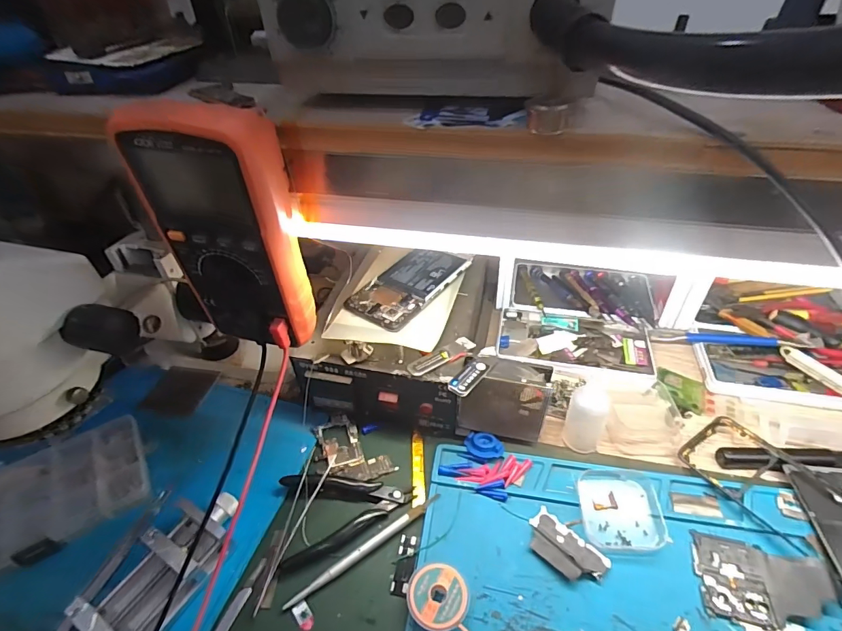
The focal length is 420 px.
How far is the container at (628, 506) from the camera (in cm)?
36.1
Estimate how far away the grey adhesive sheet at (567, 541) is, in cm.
34.1
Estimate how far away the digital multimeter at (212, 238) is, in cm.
29.0
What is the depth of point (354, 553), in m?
0.347
